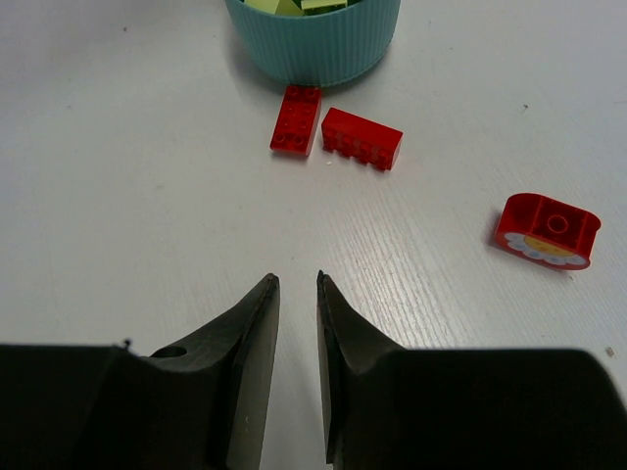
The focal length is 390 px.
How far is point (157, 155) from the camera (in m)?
0.354
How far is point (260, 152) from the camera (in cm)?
34.5
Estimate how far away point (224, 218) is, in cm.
32.8
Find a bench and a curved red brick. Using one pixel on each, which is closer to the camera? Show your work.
Bench: pixel (117, 196), depth ≈ 34.5 cm
Curved red brick: pixel (547, 230), depth ≈ 25.7 cm
Comparison: 25.7 < 34.5
Answer: curved red brick
